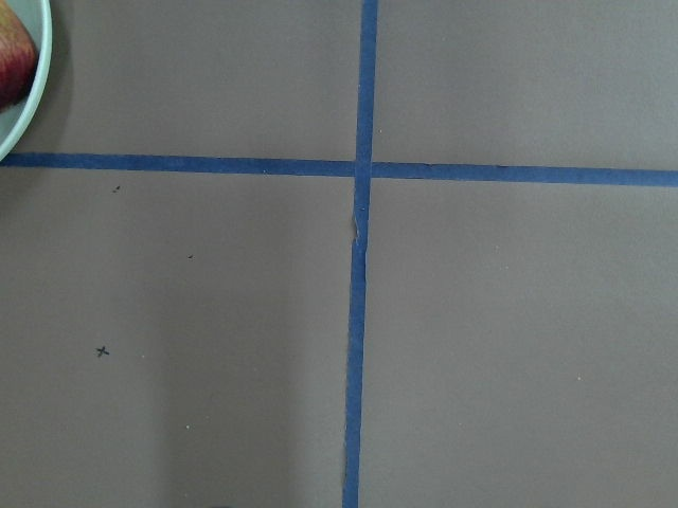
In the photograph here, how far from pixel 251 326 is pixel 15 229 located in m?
0.17

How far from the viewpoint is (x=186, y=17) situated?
0.32 metres

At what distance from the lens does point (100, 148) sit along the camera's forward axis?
325 millimetres

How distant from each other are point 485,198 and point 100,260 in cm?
26.0

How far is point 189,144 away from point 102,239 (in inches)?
3.40

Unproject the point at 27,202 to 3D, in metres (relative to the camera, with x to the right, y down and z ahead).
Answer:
(-0.209, -0.033, 0.326)

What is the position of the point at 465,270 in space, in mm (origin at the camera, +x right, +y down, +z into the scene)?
(83, 12, 323)

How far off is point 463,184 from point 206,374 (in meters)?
0.21

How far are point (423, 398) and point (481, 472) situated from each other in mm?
63

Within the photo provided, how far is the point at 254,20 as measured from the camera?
32.2 centimetres

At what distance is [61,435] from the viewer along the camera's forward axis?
32.9cm

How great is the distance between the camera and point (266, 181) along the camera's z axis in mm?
324

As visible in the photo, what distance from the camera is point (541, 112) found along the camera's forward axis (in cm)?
32.0

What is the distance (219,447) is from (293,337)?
0.294ft

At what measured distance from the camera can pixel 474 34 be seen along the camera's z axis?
0.32 meters

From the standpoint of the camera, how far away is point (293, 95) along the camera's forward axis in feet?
1.06

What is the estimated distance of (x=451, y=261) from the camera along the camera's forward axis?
0.32 meters

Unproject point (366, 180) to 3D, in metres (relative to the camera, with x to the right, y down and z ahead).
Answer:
(0.018, -0.047, 0.323)
